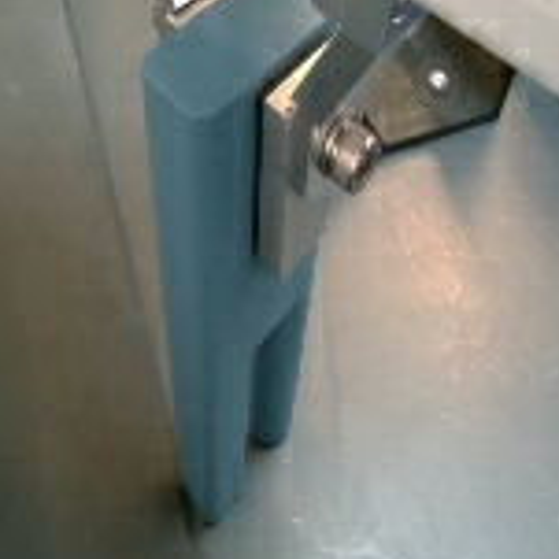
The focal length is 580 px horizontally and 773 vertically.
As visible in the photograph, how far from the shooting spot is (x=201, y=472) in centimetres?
19.8

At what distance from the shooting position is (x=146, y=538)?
192 millimetres

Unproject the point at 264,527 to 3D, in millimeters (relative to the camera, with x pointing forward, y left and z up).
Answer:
(224, 6, -73)

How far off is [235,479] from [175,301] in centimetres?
8.3

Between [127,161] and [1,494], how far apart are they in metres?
0.180

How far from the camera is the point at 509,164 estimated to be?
332 millimetres

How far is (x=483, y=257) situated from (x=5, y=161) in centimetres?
22.7

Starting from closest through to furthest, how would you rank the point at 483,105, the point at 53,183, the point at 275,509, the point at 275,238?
the point at 275,238 < the point at 275,509 < the point at 53,183 < the point at 483,105

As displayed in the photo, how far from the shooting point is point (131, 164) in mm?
309

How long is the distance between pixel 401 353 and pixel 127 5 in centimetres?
24.7

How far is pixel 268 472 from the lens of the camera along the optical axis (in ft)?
0.769

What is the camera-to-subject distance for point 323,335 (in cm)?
26.9

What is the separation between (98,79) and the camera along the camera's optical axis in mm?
339

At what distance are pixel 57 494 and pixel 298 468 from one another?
0.328ft

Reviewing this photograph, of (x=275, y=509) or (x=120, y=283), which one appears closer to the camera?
(x=275, y=509)

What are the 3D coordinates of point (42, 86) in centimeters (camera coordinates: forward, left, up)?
(28.5, 12.0, 7.3)

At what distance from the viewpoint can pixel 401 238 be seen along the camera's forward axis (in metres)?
0.300

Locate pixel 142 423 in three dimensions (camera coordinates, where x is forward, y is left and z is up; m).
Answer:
(0.219, 0.053, -0.042)

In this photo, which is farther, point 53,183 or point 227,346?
point 53,183

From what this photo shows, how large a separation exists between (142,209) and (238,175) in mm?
177

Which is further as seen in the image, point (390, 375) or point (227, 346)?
point (390, 375)

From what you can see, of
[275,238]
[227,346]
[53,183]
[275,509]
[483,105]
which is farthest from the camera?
[483,105]

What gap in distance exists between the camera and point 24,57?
28.6cm
